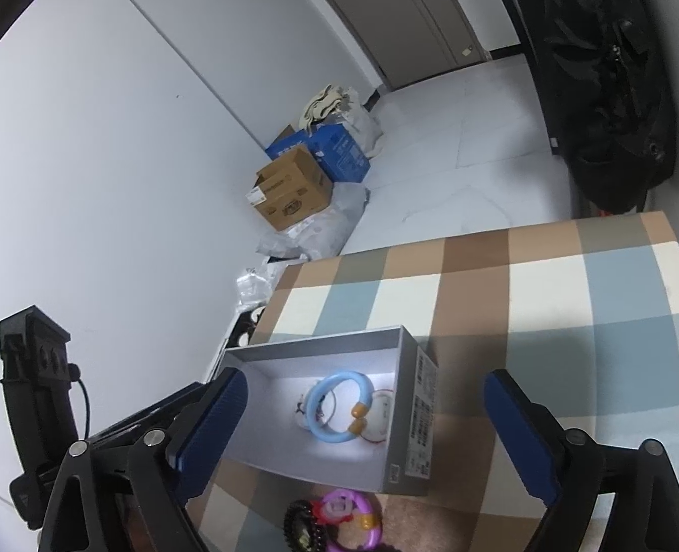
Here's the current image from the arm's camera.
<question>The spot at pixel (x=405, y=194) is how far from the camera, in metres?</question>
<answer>Its depth is about 1.135m.</answer>
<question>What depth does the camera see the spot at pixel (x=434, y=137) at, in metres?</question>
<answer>1.291m or so.</answer>
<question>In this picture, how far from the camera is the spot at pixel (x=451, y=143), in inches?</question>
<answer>About 46.7in from the camera.</answer>
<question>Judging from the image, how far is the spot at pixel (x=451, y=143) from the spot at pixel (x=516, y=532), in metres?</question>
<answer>Approximately 1.349m.</answer>
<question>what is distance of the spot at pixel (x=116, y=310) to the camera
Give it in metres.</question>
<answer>0.796m, roughly.</answer>
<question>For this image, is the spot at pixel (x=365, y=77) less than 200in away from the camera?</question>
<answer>Yep.</answer>
